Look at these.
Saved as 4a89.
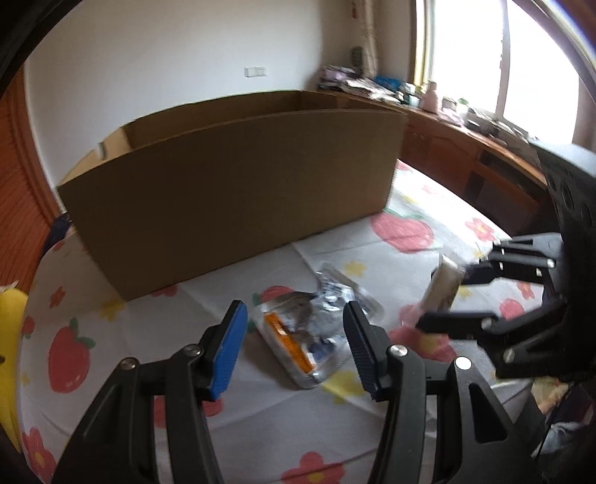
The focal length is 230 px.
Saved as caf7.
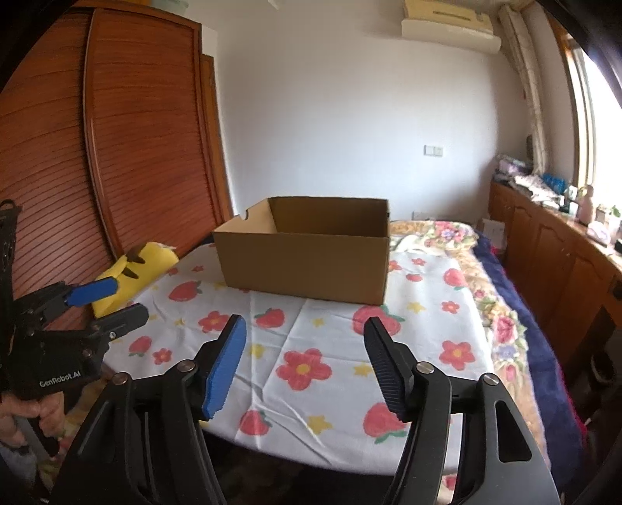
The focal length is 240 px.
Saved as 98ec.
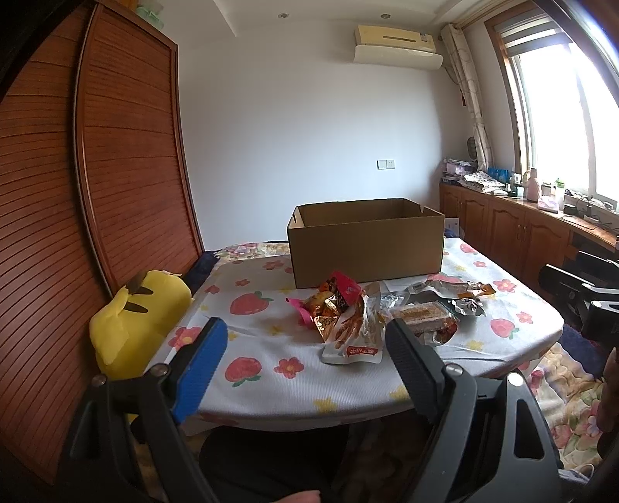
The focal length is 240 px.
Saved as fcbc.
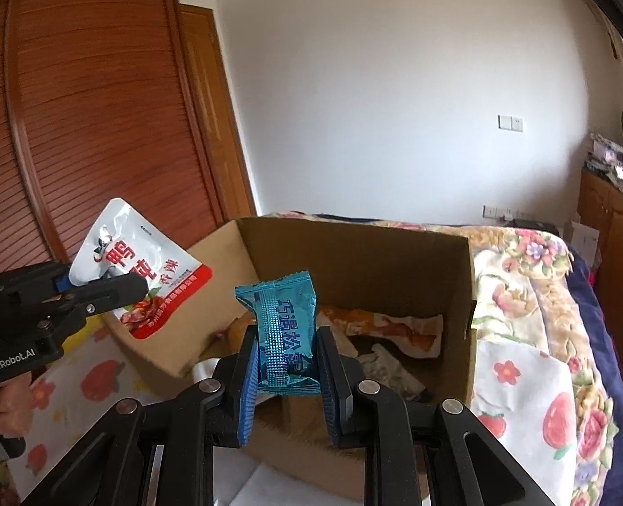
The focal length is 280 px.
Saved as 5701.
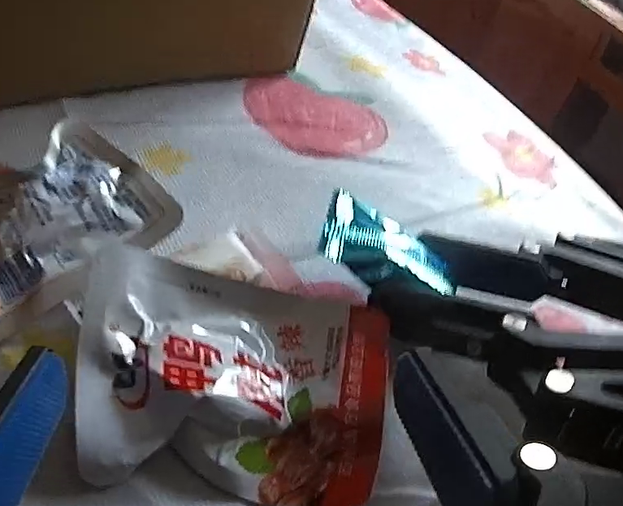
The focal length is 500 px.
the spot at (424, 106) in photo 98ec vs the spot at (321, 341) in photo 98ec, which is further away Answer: The spot at (424, 106) in photo 98ec.
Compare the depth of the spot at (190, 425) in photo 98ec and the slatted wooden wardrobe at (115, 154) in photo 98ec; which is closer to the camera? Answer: The spot at (190, 425) in photo 98ec.
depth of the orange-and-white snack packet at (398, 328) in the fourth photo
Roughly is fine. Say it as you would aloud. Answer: Twelve inches.
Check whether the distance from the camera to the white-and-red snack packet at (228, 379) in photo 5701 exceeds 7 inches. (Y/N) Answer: N.
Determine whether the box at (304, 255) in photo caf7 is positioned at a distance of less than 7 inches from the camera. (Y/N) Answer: N.
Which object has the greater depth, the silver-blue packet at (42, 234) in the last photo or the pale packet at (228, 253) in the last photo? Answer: The pale packet.
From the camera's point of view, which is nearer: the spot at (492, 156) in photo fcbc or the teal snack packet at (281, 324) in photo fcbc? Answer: The teal snack packet at (281, 324) in photo fcbc.
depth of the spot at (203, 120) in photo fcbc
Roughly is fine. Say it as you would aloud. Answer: Forty inches.
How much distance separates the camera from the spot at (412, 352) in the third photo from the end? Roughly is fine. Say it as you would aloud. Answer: Three inches.
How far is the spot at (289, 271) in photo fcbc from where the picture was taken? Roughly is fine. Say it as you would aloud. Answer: Fifteen inches.
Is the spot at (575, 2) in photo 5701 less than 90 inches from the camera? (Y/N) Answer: Y.
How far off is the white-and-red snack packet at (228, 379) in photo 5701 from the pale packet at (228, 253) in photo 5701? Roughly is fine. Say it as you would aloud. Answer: Two inches.
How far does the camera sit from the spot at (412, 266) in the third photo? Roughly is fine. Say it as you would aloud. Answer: Seventeen inches.
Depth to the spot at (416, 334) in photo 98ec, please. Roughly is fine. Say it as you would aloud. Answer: Eleven inches.
